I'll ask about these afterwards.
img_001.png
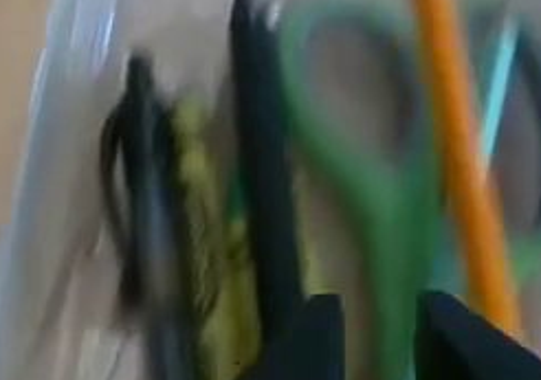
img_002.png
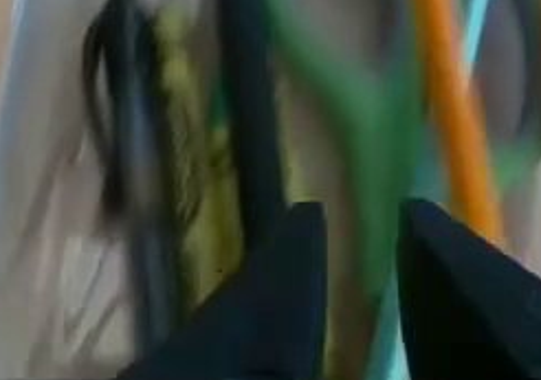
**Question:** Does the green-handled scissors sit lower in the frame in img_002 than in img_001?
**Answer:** no

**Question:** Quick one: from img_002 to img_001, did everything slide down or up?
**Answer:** down

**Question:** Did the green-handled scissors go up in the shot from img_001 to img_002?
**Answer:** yes

